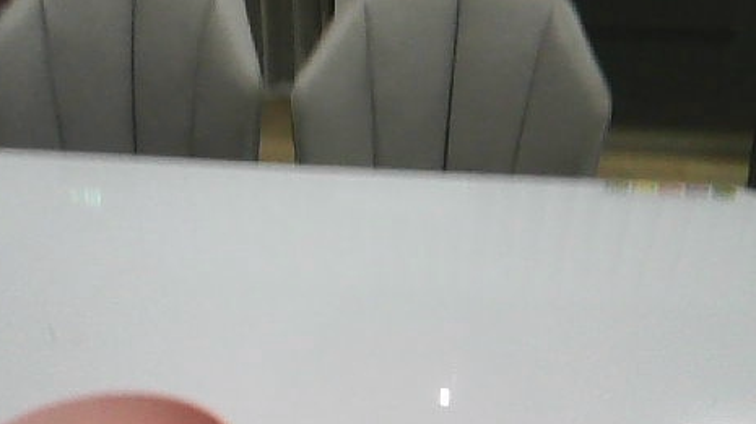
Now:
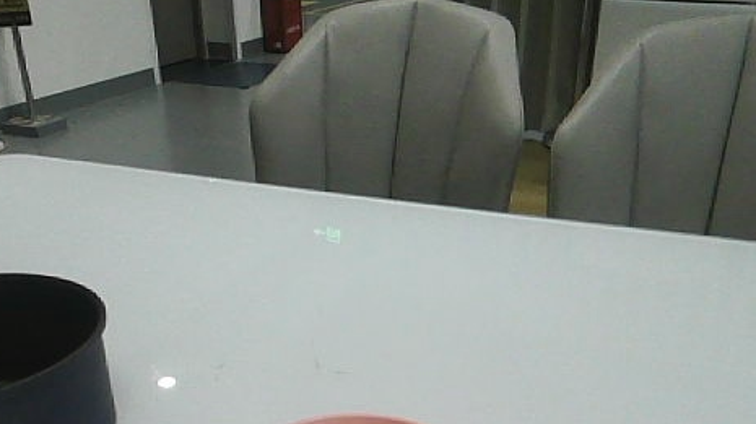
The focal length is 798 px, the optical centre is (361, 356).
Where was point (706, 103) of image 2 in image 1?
[429, 51]
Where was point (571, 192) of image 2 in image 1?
[316, 139]
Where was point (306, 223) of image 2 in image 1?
[35, 195]
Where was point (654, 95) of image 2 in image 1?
[382, 44]
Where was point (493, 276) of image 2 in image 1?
[240, 236]
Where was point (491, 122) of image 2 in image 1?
[229, 77]
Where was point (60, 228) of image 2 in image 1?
out of view
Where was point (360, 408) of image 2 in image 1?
[108, 386]
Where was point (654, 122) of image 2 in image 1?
[385, 71]
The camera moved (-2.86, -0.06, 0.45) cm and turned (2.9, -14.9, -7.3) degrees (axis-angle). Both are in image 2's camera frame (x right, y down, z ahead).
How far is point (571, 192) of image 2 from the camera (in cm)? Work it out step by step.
Match in image 1: (316, 139)
Lens distortion: small
Without the rotation = (316, 139) rotated by (-2.9, 14.9, 7.3) degrees = (551, 187)
Parallax in x = 551 - 571 = -20 px
Pixels from centre = 551 - 361 = 190 px
Depth = (focal length * move right - pixels from centre * move ahead) / parallax = (798 * (-2.86) - 190 * 0.45) / (-20) = (-2282.28 - 85.5) / (-20) = -2367.78 / (-20) = 118.4 cm
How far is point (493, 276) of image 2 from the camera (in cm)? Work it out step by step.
Match in image 1: (240, 236)
Lens distortion: small
Without the rotation = (240, 236) rotated by (-2.9, 14.9, 7.3) degrees = (462, 276)
Parallax in x = 462 - 493 = -31 px
Pixels from centre = 462 - 361 = 101 px
Depth = (focal length * move right - pixels from centre * move ahead) / parallax = (798 * (-2.86) - 101 * 0.45) / (-31) = (-2282.28 - 45.45) / (-31) = -2327.73 / (-31) = 75.1 cm
